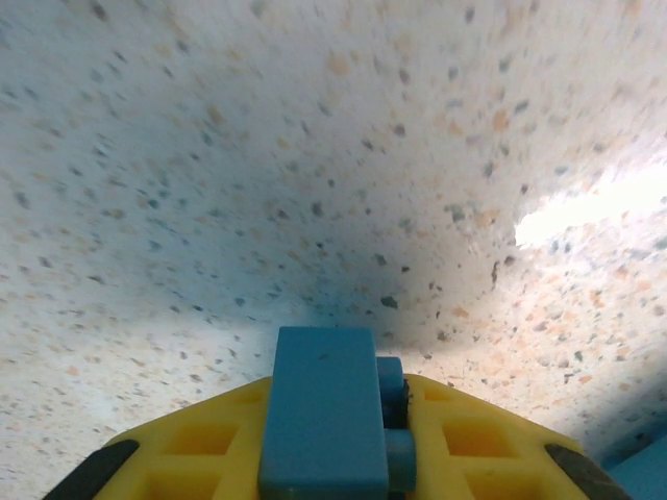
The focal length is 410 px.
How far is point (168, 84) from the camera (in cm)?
8.2
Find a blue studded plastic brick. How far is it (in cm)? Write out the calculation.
Position in the image: (323, 448)
Edges: (268, 413), (380, 413)
Span in the image = 380 - 268 = 112 px
Actual span ≈ 1.8 cm
Distance = focal length × actual span / span in the image = 410 × 1.8 / 112 = 6.6 cm
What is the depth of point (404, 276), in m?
0.093
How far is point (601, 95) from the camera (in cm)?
6.9
